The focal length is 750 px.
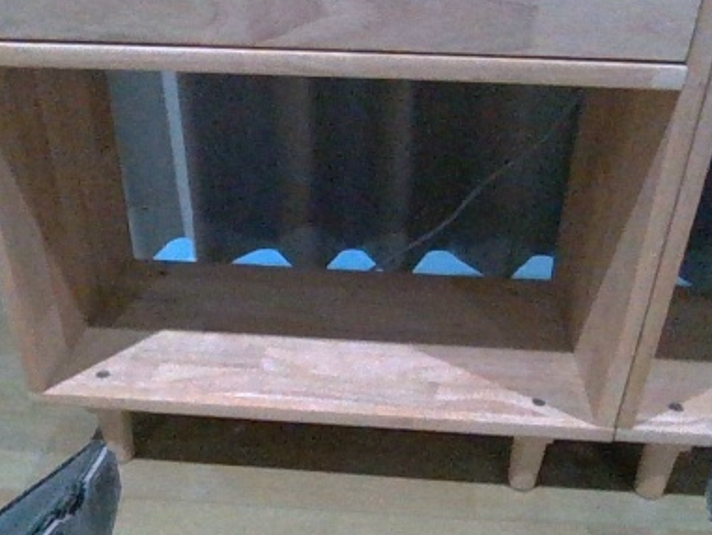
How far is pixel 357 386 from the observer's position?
76.9 cm

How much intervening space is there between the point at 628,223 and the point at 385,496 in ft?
1.239

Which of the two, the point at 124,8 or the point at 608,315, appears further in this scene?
the point at 608,315

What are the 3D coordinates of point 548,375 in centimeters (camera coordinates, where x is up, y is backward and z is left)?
(-11.5, -79.1, -20.5)

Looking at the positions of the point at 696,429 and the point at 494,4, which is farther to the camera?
the point at 696,429

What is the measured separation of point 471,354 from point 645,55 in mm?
380

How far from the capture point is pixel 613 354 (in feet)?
2.262

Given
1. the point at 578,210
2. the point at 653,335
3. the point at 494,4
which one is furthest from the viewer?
the point at 578,210

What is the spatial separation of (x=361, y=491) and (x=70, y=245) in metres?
0.408

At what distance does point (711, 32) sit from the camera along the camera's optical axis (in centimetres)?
52.2

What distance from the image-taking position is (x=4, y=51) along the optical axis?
564mm

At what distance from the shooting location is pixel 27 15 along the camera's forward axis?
0.554m

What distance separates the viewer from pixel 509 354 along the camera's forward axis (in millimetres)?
815

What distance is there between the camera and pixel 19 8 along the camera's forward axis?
0.551 metres

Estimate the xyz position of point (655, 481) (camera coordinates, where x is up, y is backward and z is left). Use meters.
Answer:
(-0.227, -0.779, -0.318)

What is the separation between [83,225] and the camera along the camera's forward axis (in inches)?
31.93

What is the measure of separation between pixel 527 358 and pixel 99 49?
20.54 inches

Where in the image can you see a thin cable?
[481, 186]
